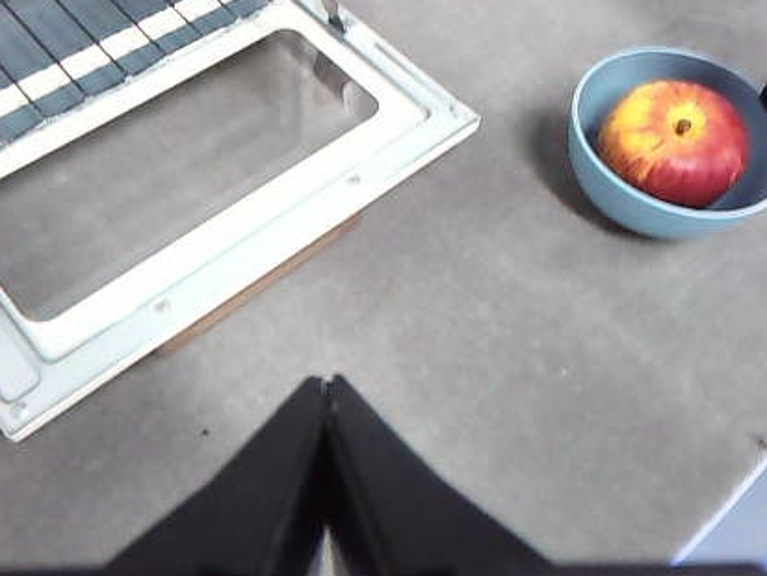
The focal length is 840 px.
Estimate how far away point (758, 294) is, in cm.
47.1
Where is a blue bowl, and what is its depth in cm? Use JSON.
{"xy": [604, 84], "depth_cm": 48.7}
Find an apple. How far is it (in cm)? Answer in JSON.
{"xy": [675, 140], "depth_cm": 45.4}
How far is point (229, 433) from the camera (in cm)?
41.1
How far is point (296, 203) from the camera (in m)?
0.439
